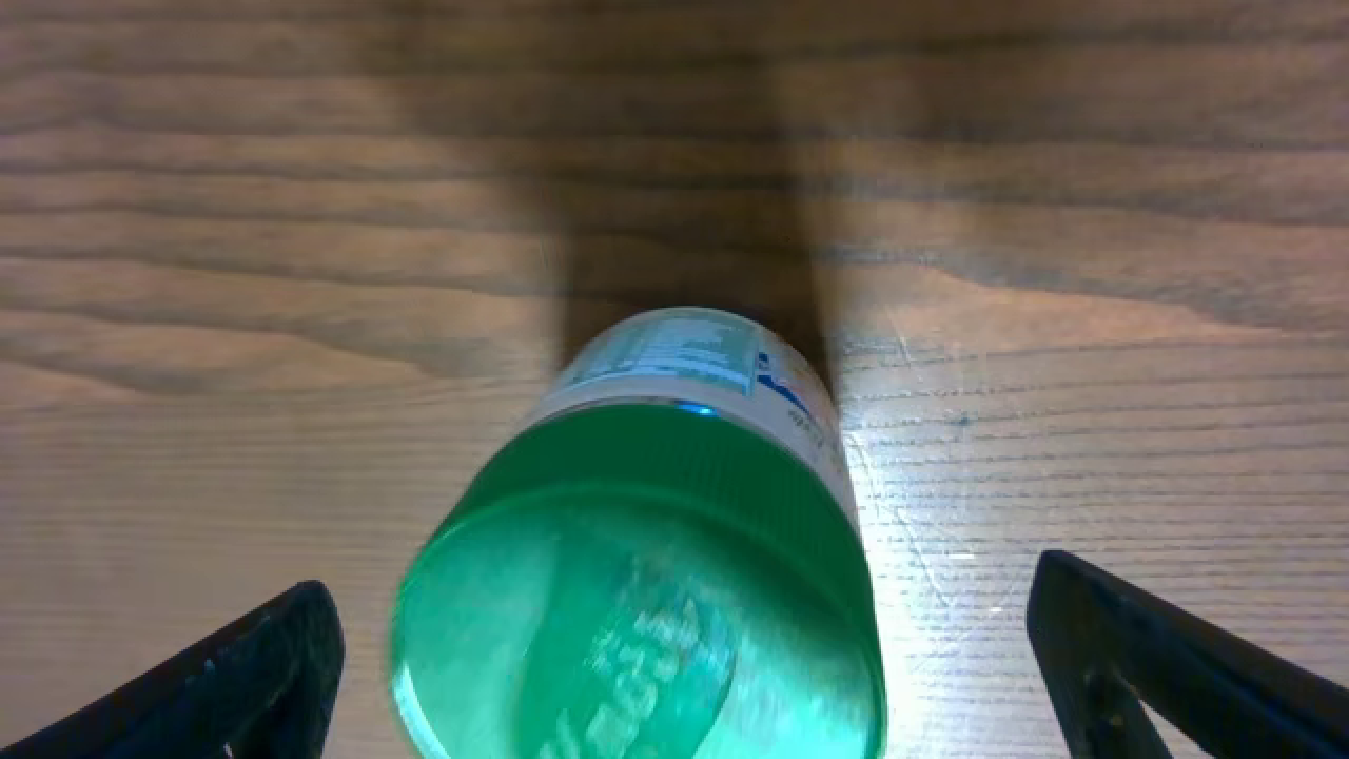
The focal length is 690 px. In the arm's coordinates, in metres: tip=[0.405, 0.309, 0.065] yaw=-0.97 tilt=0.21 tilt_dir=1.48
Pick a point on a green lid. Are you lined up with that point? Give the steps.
Green lid: pixel (635, 614)
Spot straight below the gripper: (666, 627)
Error right in the image ≈ -0.002 m
Error up in the image ≈ 0.010 m
Image right, in the arm's axes = (cos(yaw), sin(yaw)) = (cos(-0.97), sin(-0.97)) = (0.565, -0.825)
Image up, in the arm's axes = (-sin(yaw), cos(yaw)) = (0.825, 0.565)
Move = error right × image right + error up × image up = -0.002 × (0.565, -0.825) + 0.010 × (0.825, 0.565) = (0.007, 0.007) m
Target = tip + move = (0.405, 0.309) + (0.007, 0.007) = (0.412, 0.316) m
Distance to move = √(0.007² + 0.007²) = 0.010 m
Lined up (within 0.02 m)? 0.010 < 0.02, so yes
